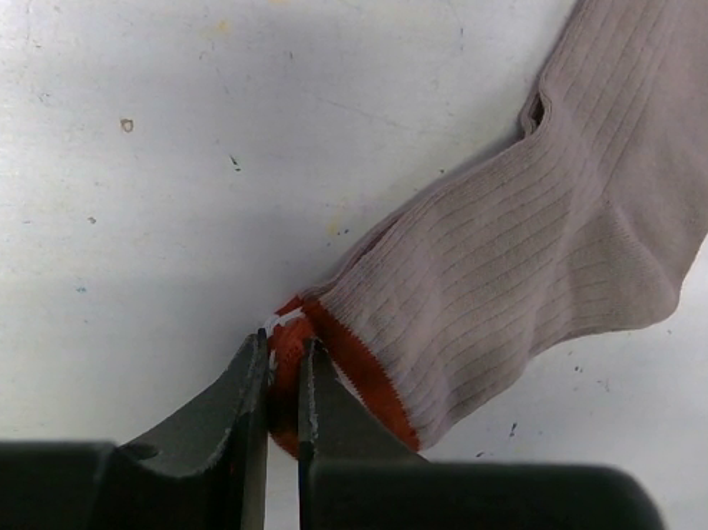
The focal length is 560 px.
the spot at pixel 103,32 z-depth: 11.1 cm
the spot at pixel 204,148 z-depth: 12.8 cm
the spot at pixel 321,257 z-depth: 15.2 cm
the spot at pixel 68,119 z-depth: 11.4 cm
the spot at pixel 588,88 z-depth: 16.7 cm
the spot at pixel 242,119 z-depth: 13.0 cm
